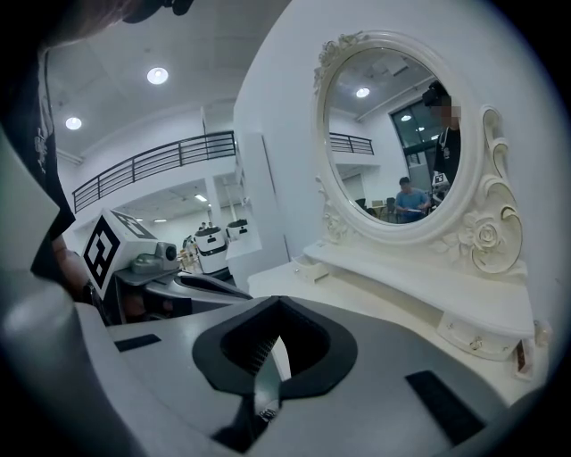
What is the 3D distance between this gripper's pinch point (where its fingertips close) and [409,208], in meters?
0.414

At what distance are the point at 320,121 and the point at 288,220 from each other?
2.567 ft

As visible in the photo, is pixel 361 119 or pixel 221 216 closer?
pixel 361 119

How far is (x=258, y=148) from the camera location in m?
1.178

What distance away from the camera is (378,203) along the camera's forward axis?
1.267ft

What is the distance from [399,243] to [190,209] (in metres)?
5.225

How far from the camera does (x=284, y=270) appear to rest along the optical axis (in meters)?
0.673

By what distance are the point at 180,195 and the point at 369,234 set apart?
483.3 centimetres

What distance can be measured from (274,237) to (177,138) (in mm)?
4175

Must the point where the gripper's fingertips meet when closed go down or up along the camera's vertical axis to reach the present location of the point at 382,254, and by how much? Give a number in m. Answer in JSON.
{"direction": "down", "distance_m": 0.028}

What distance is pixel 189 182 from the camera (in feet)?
9.385

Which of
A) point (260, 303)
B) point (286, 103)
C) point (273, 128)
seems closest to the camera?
point (260, 303)

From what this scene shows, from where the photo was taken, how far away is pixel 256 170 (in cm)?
119.0

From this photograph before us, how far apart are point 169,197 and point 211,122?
2.607m

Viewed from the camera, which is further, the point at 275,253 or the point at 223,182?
the point at 223,182

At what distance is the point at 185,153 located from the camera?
278.2 cm

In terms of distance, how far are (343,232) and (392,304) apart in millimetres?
320

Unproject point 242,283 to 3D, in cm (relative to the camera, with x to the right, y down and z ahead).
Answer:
(-40.8, 52.7, 122.6)

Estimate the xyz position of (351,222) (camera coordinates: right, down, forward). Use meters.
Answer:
(0.247, -0.024, 0.460)

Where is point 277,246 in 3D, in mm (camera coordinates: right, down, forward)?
(-62, 175, 1319)

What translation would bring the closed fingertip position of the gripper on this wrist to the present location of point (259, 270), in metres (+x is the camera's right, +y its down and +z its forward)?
(-0.238, 0.357, 1.171)

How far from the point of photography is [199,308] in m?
0.098

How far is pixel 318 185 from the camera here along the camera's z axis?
63.0 centimetres

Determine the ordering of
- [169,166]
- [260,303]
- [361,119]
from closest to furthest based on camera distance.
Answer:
[260,303] → [361,119] → [169,166]

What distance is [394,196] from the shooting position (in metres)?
0.329

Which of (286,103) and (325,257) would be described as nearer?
(325,257)

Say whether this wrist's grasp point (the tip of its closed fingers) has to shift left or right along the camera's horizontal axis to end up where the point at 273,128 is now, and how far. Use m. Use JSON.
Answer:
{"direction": "left", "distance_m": 0.079}
